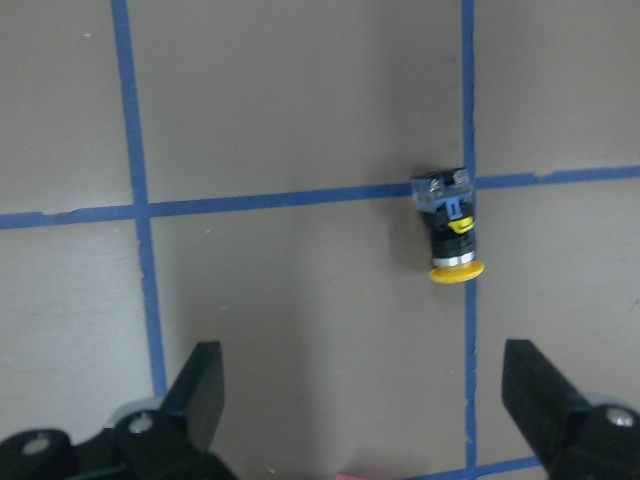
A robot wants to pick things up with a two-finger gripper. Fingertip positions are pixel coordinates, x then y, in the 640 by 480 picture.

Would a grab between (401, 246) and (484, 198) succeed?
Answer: Yes

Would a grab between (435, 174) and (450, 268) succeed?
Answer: No

